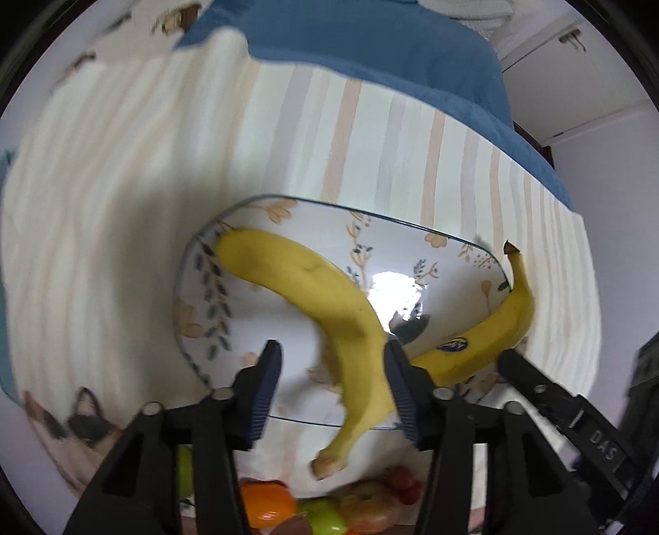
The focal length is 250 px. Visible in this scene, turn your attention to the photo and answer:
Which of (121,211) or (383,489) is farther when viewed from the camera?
(383,489)

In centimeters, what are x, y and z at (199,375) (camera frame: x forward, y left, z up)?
(15.4, 9.4, -7.0)

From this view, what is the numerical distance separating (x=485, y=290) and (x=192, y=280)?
0.23 m

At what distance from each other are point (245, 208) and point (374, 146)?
0.11 metres

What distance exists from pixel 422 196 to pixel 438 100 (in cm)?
11.1

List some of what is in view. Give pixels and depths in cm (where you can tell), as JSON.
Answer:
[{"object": "floral plate", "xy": [264, 214], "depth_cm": 16.3}, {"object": "orange", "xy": [268, 506]}, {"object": "larger banana", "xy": [313, 292], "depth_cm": 15.8}, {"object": "striped cream cloth", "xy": [371, 136], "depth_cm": 17.3}, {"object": "stickered banana", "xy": [490, 329], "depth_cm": 16.3}]

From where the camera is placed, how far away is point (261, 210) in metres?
0.16

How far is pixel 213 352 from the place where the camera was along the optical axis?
0.524 ft

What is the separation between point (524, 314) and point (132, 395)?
310mm

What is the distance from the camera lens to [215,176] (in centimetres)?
14.6

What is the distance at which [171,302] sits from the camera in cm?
14.8

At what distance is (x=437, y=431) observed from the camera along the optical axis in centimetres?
6.3

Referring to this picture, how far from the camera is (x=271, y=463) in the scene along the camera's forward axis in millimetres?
166

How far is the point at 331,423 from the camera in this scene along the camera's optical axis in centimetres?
17.7

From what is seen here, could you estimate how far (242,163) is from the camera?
6.18 inches

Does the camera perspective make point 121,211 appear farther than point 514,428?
Yes

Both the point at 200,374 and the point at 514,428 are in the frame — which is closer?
the point at 514,428

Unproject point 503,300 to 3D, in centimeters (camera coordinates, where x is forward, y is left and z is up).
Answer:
(18.0, -14.8, -1.9)
